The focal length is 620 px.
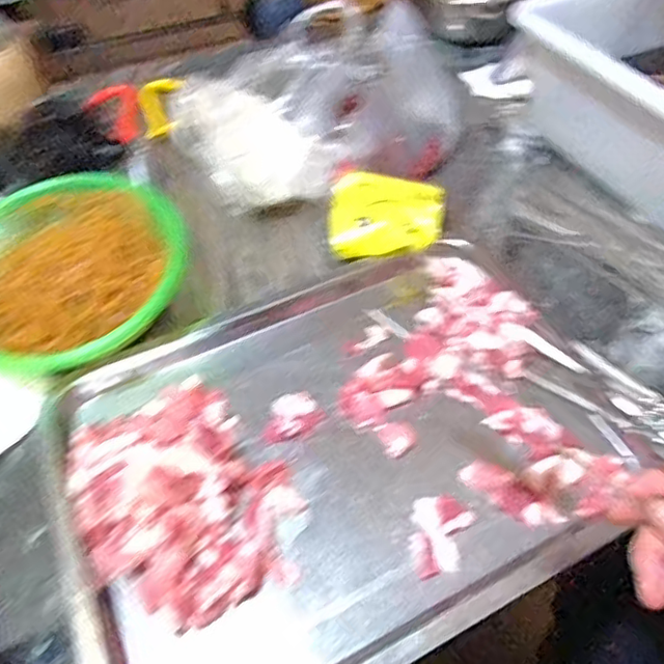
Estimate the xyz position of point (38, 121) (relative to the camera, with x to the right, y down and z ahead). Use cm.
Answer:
(-30.2, -21.8, 64.0)

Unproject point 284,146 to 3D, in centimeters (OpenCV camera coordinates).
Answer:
(-4.5, -17.9, 59.0)

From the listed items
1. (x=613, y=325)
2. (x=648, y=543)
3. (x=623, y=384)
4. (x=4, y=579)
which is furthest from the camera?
(x=613, y=325)

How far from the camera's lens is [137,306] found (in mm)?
503

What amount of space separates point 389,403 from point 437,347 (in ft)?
0.252

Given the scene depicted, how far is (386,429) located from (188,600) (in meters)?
0.173

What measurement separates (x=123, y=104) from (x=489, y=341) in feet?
1.569

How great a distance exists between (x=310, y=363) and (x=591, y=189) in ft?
1.264

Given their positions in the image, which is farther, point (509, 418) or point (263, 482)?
point (263, 482)

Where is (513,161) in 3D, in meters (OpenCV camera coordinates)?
(0.208, -0.195, 0.687)

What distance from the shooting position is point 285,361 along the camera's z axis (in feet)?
1.666

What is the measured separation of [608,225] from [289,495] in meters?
0.424

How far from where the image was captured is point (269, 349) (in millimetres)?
512

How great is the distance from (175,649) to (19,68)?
0.571 metres

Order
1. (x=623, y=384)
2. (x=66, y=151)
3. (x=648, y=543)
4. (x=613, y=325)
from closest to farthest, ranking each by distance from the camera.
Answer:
1. (x=648, y=543)
2. (x=623, y=384)
3. (x=613, y=325)
4. (x=66, y=151)

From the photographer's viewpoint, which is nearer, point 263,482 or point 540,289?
point 263,482

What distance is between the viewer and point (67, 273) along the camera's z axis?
500 mm

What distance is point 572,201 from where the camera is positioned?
0.643m

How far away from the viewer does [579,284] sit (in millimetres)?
564

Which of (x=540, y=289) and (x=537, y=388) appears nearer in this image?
(x=537, y=388)

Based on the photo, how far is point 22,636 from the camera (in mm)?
390

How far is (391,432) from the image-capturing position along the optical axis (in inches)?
18.08

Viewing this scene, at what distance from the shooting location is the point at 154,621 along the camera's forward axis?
385 mm
